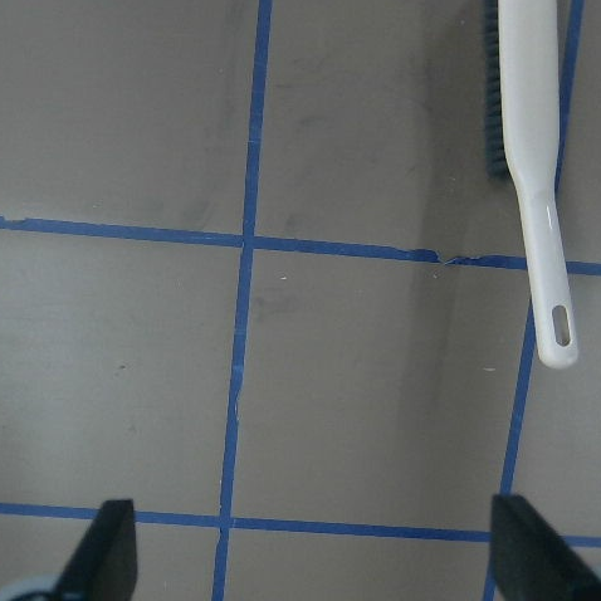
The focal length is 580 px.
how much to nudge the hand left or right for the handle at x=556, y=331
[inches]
Right by 7 in

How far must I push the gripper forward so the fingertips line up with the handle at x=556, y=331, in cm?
Roughly 24 cm

